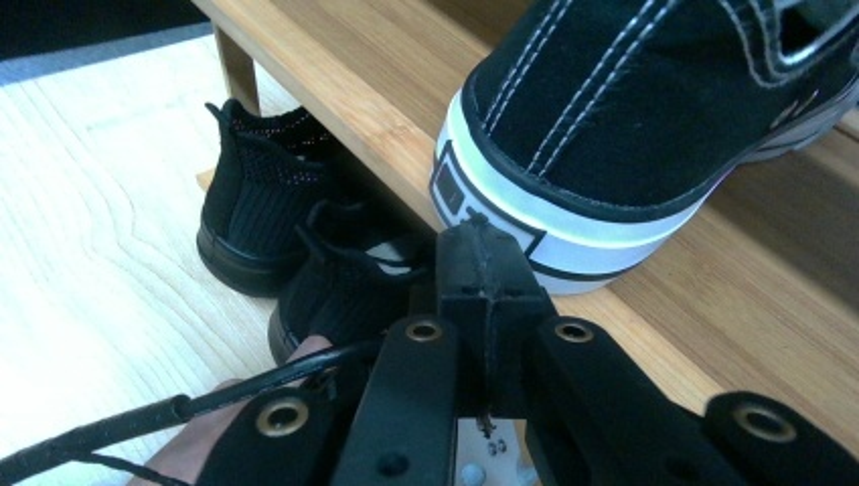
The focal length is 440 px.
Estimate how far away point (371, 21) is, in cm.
18.9
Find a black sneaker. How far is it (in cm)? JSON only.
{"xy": [586, 126], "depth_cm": 9.7}
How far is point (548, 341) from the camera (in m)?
0.070
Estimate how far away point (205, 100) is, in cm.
40.5
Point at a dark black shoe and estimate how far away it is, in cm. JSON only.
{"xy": [282, 160], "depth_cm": 22.8}
